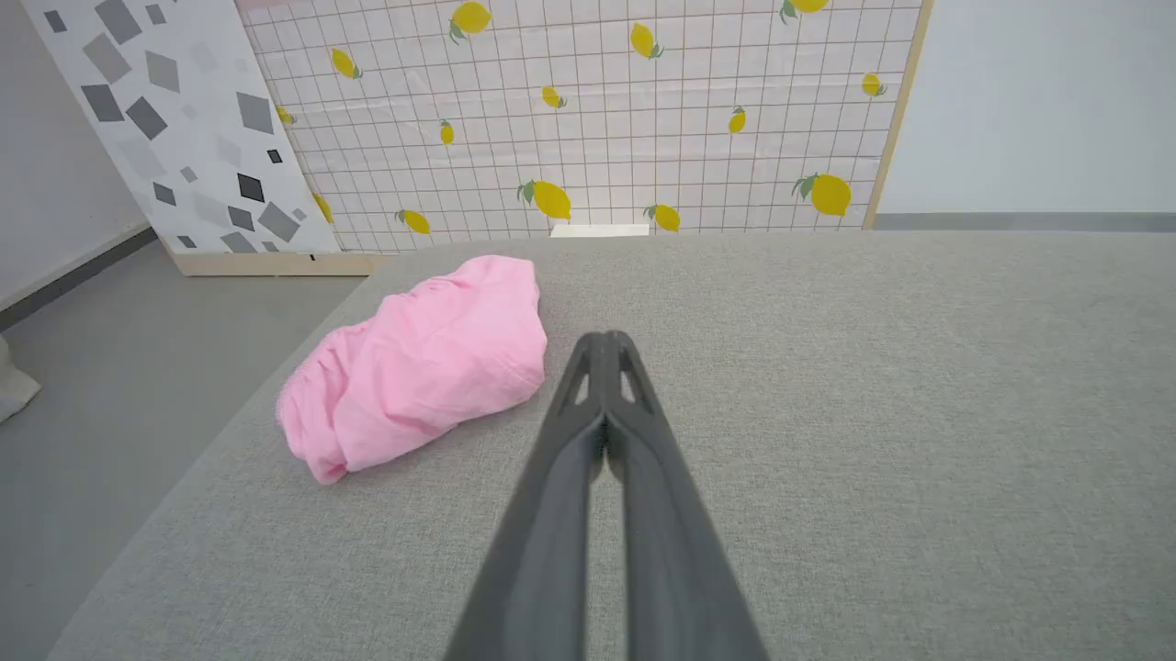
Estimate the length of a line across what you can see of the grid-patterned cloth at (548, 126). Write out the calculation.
Real size: about 123.0 cm
Endpoints: (288, 126), (889, 126)
Size in pixels = 889 - 288 = 601 px
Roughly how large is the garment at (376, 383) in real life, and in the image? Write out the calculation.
Real size: about 15.4 cm
Endpoints: (281, 425), (537, 313)
Size in pixels = sqrt((537 - 281)^2 + (425 - 313)^2) = 279 px
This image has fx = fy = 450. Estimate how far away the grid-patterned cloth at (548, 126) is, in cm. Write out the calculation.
Depth = focal length * real size / size in pixels = 450 * 123.0 / 601 = 92.1 cm
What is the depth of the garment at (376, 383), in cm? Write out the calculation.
Depth = focal length * real size / size in pixels = 450 * 15.4 / 279 = 24.8 cm
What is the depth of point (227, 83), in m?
0.918
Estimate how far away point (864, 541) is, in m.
0.210
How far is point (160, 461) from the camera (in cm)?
76.9
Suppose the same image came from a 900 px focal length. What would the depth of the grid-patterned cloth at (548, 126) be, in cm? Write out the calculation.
Depth = focal length * real size / size in pixels = 900 * 123.0 / 601 = 184.2 cm
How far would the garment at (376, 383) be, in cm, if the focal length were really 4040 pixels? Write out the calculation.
Depth = focal length * real size / size in pixels = 4040 * 15.4 / 279 = 223.0 cm
